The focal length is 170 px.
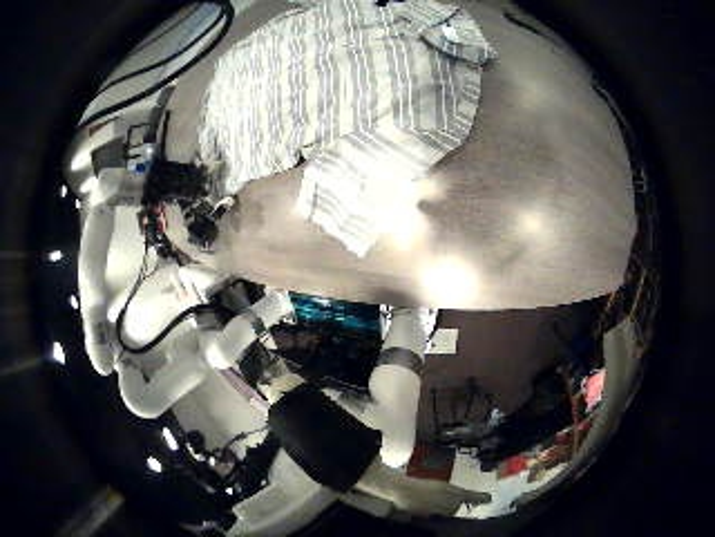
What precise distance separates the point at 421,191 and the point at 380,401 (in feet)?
1.063

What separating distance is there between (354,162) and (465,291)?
0.270m

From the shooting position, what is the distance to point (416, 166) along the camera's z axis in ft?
0.632

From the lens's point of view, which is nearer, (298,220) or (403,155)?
(403,155)

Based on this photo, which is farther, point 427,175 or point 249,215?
point 249,215

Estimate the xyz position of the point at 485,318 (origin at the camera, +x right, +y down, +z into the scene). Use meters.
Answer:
(0.965, 0.395, 0.979)

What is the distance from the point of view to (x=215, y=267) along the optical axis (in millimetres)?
580

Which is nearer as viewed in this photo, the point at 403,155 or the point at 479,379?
the point at 403,155

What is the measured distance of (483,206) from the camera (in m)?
0.188

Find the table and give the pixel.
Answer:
(526,213)

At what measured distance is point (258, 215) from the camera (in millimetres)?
361

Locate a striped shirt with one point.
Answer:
(336, 101)

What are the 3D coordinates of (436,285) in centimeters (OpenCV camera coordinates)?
(14.1, 3.5, 26.1)

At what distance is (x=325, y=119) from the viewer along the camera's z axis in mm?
208

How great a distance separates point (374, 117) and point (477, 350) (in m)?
1.633

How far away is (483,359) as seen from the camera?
1.094 metres

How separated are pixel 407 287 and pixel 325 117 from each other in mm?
311

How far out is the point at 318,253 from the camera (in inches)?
13.09

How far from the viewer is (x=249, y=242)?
41.4cm
